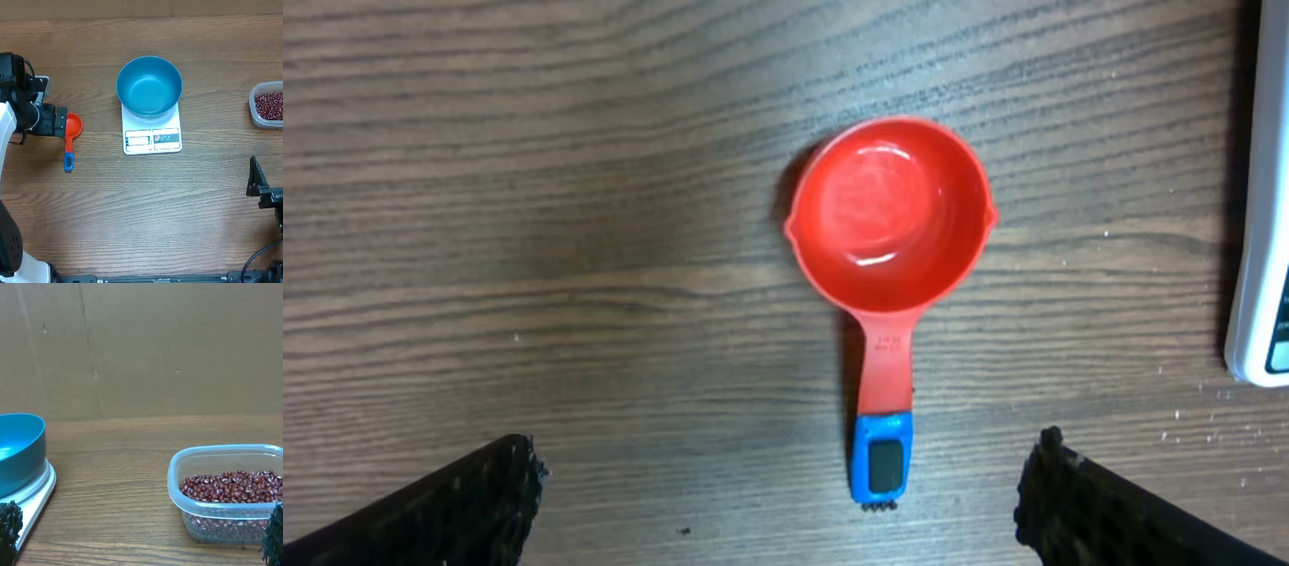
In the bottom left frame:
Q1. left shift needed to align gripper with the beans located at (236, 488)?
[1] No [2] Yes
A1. [1]

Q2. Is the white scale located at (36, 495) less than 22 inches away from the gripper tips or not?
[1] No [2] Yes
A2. [2]

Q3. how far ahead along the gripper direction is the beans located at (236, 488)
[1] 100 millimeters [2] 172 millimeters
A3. [2]

